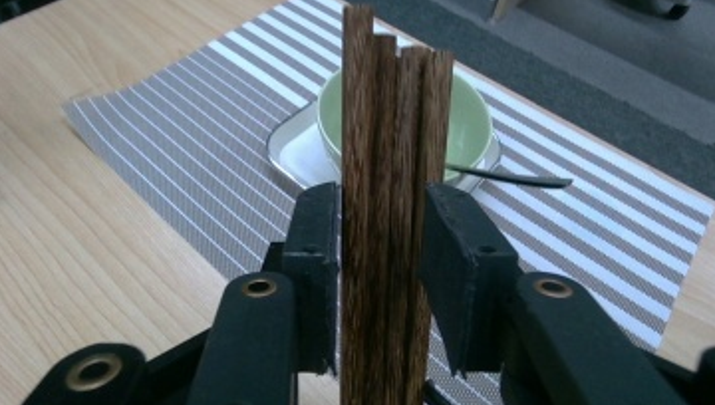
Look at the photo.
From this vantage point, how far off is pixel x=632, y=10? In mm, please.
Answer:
Approximately 1549 millimetres.
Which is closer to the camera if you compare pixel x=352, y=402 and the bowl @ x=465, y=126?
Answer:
Pixel x=352, y=402.
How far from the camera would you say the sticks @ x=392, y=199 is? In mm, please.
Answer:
Approximately 97 millimetres.
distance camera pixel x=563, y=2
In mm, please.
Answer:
Approximately 1549 millimetres.
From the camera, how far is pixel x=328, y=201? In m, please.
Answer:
Approximately 0.093 metres.
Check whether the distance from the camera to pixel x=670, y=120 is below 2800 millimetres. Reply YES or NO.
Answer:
YES.
